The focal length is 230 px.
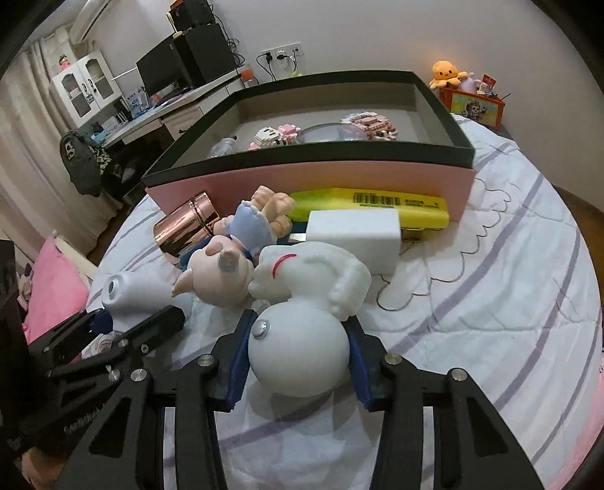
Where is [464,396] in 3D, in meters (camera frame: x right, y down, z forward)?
(0.054, 0.045, 0.051)

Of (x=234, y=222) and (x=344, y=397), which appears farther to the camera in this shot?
(x=234, y=222)

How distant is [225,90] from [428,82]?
42.50 inches

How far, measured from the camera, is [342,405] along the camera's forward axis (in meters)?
0.10

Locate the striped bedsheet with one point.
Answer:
(510,283)

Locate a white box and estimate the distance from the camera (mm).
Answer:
(355, 238), 112 mm

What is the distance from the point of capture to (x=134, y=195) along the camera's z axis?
61.43 inches

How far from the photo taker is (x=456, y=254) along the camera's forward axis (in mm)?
124

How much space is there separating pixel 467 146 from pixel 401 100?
212mm

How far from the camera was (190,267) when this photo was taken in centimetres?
11.4

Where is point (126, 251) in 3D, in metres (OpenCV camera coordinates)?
(-0.194, -0.008, 0.213)

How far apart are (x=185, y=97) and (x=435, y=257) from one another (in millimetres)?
1242

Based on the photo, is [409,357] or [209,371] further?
[409,357]

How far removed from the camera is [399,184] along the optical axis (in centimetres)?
12.9

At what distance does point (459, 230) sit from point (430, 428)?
0.13 m

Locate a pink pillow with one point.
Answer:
(49, 298)

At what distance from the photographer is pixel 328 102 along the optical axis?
0.926ft

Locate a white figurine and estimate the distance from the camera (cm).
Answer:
[302,339], 7.9 cm

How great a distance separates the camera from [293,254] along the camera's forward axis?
0.10 m

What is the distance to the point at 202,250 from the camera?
0.12m

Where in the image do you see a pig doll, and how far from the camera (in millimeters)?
[230, 253], 109 millimeters

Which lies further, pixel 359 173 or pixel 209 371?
pixel 359 173

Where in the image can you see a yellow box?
[378,204]
